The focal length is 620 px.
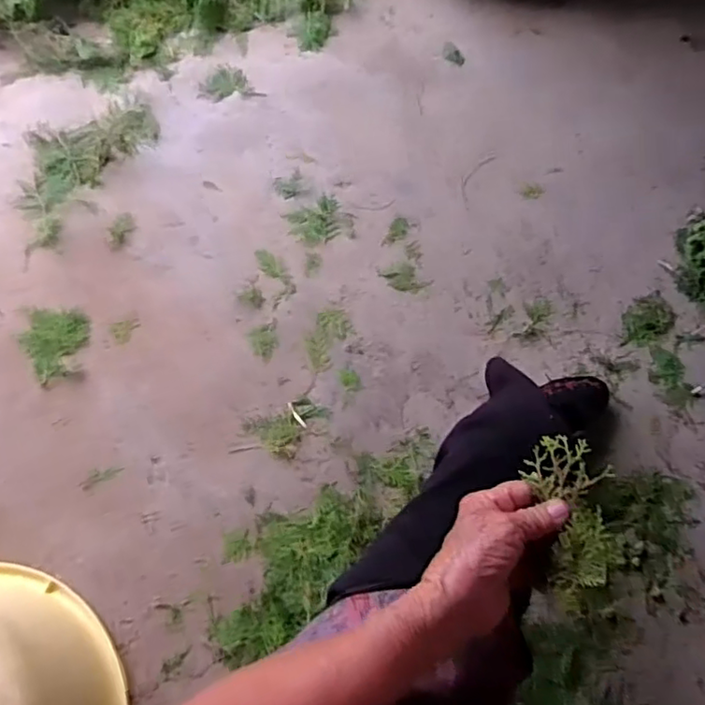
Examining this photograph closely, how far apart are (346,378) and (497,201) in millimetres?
426

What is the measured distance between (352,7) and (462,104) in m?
0.31

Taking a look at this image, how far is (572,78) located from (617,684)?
1.06 m

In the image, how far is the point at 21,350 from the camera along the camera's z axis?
0.99 m

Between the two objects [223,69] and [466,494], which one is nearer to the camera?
[466,494]

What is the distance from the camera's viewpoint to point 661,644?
806 millimetres

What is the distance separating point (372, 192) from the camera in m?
1.10

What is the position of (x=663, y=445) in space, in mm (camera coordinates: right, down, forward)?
(460, 138, 924)

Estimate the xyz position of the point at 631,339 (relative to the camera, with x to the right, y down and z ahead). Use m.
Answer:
(0.438, -0.020, 0.980)

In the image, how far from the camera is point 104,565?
88.1 cm

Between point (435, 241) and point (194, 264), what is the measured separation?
0.41 metres

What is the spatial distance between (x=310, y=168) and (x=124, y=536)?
683mm

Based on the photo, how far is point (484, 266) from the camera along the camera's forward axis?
3.449 ft

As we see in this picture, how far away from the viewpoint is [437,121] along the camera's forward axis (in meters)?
1.16

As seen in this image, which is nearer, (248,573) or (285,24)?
(248,573)

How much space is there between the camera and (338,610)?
0.48 meters

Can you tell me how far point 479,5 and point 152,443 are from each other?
3.539 ft

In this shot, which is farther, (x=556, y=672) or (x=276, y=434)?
(x=276, y=434)

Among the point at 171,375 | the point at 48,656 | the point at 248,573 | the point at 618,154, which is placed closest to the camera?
the point at 48,656

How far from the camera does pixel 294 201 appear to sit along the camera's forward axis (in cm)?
109.9

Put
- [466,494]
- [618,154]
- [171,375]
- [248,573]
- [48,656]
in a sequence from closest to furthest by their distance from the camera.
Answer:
1. [466,494]
2. [48,656]
3. [248,573]
4. [171,375]
5. [618,154]

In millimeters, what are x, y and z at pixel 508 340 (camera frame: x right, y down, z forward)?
(247, -19, 991)

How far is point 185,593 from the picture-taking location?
2.837ft
